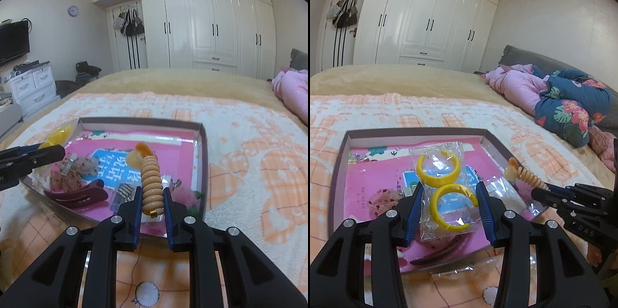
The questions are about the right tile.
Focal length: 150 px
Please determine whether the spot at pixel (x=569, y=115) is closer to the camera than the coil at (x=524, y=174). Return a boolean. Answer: False
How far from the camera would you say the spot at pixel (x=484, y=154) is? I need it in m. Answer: Somewhere near 0.331 meters.
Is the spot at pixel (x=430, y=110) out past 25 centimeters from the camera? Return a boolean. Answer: True
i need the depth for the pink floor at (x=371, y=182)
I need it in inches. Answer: It's about 7.2 inches away.
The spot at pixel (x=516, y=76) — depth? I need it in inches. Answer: Roughly 33.0 inches.
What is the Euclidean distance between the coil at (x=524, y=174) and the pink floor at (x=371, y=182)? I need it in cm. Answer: Straight line: 21.7 centimeters.
